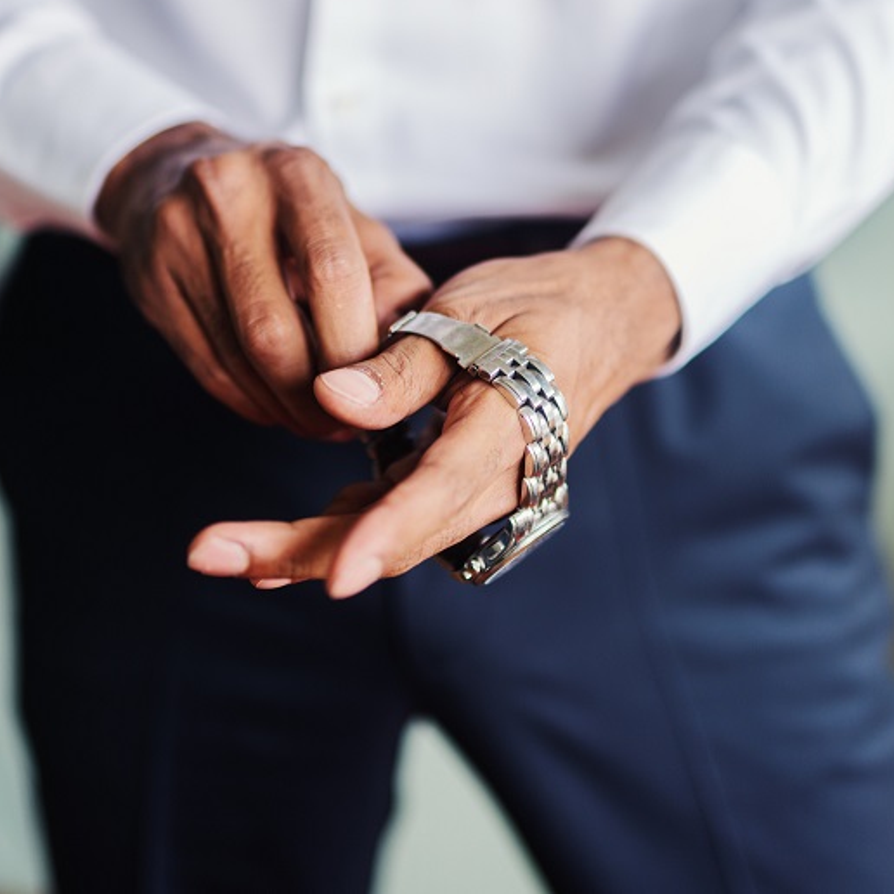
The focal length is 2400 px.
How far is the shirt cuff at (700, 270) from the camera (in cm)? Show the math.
Edges: (743, 145), (655, 375)
Actual span: about 9.8 cm
Span in pixels = sqrt((743 - 655)^2 + (375 - 145)^2) = 246 px
Distance from the camera = focal length * actual span / span in pixels = 2400 * 9.8 / 246 = 95.6 cm
